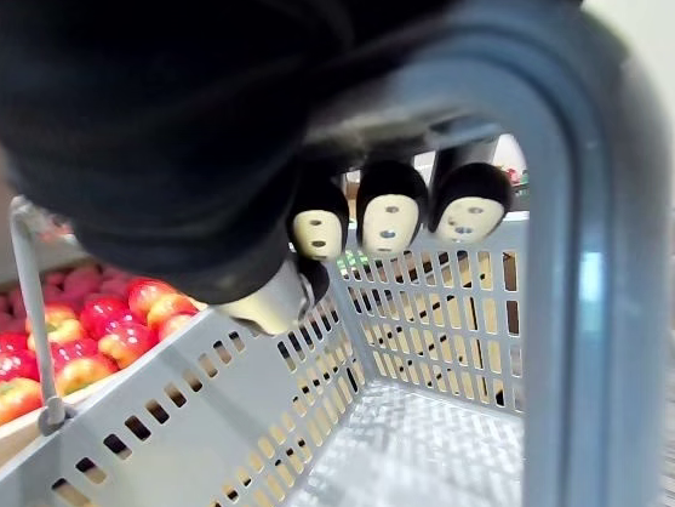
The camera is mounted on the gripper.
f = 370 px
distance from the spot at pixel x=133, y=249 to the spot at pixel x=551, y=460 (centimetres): 8.0
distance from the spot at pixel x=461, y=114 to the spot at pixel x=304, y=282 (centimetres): 6.2
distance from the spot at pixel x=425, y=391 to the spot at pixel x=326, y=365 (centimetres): 9.9
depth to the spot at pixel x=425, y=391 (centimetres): 35.5
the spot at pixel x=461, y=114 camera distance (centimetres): 6.3
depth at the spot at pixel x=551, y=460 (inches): 2.4
